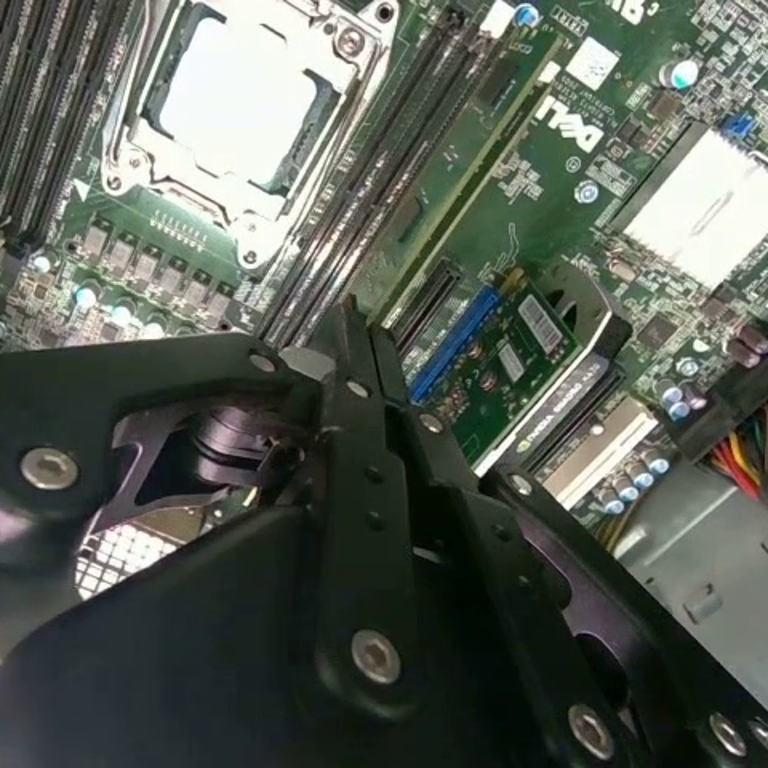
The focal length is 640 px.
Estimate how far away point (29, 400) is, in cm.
8.0
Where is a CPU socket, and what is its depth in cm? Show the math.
Pixel: (258, 88)
Endpoints: (153, 50), (346, 147)
Span in pixels = √((346 - 153)² + (147 - 50)²) = 216 px
True span ≈ 7.0 cm
Distance from the camera = focal length · true span / span in pixels = 640 · 7.0 / 216 = 20.7 cm
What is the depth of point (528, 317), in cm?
21.0
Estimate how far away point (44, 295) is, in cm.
25.5
